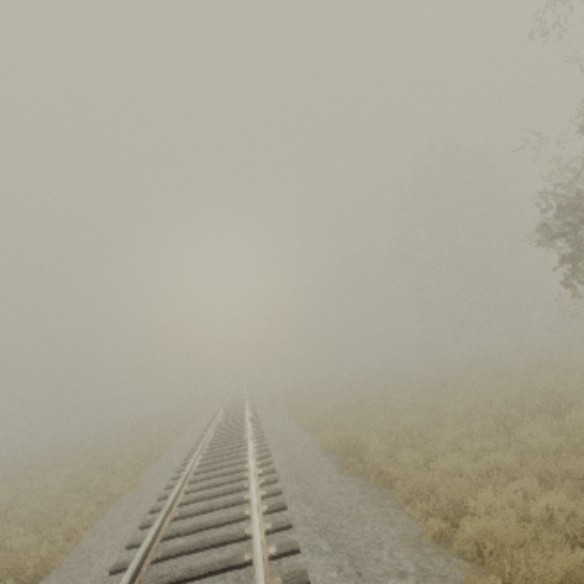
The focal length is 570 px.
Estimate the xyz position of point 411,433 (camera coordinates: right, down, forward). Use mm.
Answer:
(2968, 3535, 13555)

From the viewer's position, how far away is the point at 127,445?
2735 centimetres

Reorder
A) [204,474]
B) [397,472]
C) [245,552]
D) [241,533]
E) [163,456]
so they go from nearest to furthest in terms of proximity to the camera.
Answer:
[245,552], [241,533], [397,472], [204,474], [163,456]

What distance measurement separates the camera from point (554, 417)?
43.1ft

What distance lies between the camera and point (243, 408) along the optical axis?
109 ft

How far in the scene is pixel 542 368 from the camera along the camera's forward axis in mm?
21922

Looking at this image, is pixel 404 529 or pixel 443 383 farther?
pixel 443 383

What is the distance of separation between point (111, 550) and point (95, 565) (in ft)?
1.38

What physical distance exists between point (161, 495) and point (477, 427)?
743cm

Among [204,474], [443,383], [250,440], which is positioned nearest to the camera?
[204,474]

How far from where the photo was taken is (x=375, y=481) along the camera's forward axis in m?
10.3

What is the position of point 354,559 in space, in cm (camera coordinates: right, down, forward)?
(73, 313, 617)

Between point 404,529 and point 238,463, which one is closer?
point 404,529

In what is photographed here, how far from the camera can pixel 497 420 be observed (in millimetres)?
13111

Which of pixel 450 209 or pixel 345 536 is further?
pixel 450 209

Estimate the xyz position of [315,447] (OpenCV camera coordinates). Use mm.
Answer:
(645, 4304, 15077)

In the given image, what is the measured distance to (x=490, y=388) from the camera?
20817 mm

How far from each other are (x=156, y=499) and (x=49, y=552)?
112 inches

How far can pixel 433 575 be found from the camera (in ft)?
17.5

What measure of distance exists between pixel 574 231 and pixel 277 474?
830cm

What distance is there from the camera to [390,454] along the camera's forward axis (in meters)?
13.0
